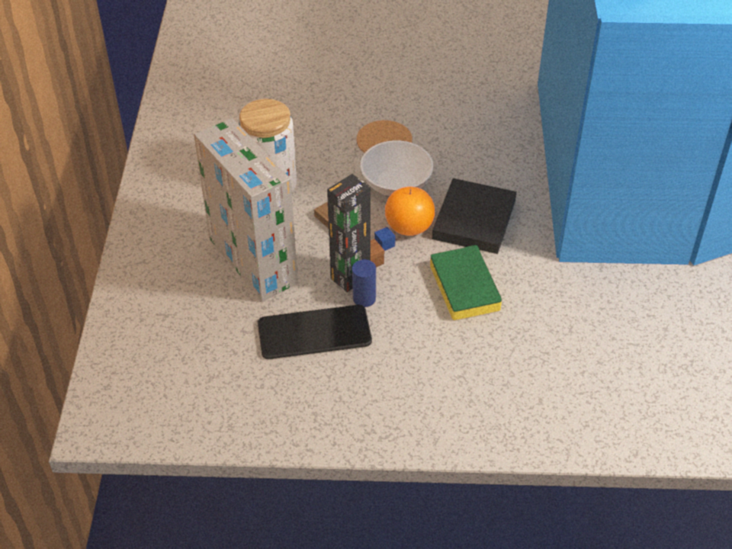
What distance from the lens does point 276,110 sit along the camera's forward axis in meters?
1.745

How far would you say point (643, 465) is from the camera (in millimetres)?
1489

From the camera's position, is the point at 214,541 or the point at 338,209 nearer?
the point at 338,209

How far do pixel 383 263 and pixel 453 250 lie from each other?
0.107 metres

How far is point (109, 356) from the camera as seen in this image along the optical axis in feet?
5.290

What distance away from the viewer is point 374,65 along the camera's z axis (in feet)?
6.735

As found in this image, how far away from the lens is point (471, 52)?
2.079 m

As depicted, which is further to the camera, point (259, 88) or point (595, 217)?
point (259, 88)

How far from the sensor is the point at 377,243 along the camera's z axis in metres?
1.718

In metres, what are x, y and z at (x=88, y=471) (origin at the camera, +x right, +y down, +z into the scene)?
(-0.364, 0.259, 1.513)

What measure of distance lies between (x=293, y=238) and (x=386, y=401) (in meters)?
0.268

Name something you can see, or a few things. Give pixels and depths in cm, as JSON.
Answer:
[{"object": "phone", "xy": [314, 332], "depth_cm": 163.0}, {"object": "coaster", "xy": [382, 133], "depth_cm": 192.3}]

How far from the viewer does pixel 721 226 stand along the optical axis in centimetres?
167.5

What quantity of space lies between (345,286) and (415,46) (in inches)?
23.75

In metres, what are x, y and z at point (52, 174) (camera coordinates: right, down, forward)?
(-0.537, -0.172, 1.974)

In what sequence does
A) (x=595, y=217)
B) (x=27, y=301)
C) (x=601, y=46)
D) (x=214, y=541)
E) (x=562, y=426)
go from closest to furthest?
(x=601, y=46) < (x=562, y=426) < (x=595, y=217) < (x=27, y=301) < (x=214, y=541)

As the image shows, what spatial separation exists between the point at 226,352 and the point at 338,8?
0.839 meters

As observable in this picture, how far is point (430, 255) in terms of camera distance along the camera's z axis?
5.601ft
